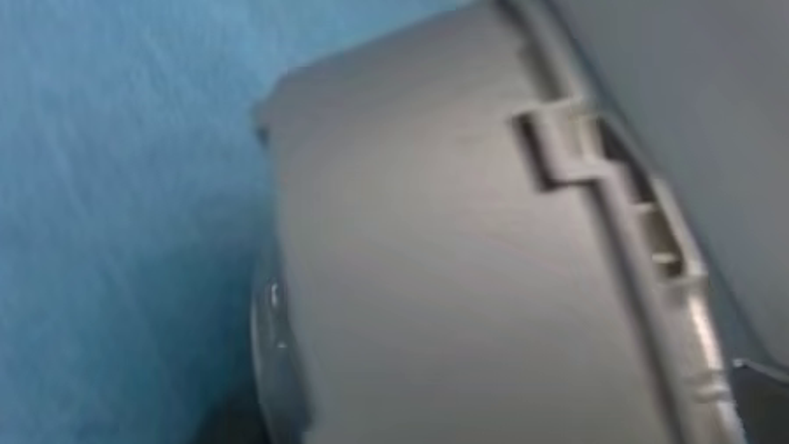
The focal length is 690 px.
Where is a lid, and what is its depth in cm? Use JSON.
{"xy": [667, 355], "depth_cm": 6.6}
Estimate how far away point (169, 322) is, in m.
0.109
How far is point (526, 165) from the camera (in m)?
0.070
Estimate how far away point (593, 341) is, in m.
0.065
